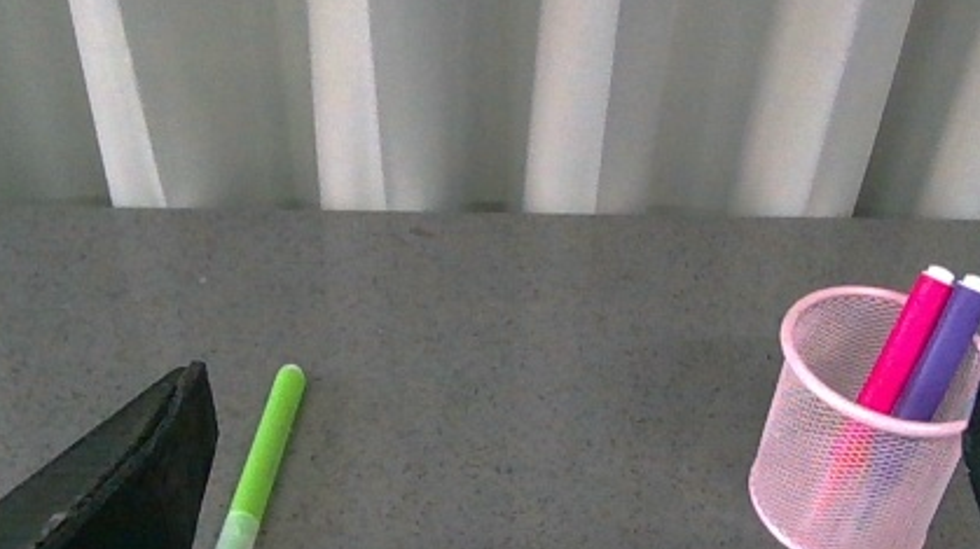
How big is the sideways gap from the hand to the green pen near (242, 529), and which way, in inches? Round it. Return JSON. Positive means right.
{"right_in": -5}

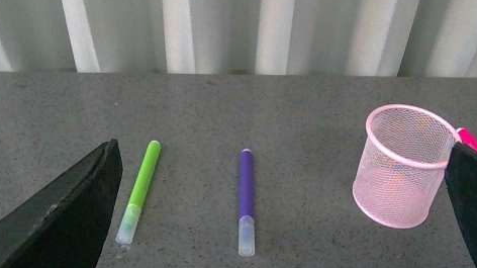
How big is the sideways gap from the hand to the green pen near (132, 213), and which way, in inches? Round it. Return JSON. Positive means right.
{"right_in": -5}

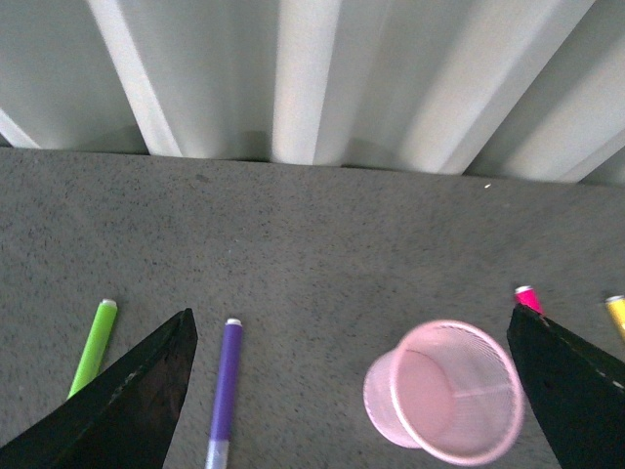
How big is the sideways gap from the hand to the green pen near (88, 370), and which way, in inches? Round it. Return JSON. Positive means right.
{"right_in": -7}

